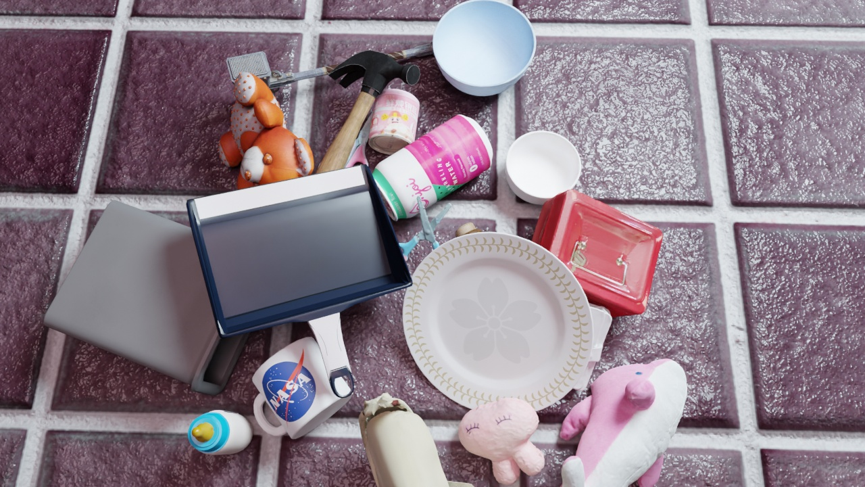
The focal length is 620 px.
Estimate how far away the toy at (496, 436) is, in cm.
77.3
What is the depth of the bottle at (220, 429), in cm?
74.0
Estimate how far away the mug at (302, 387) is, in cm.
78.4
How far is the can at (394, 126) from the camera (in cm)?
90.5
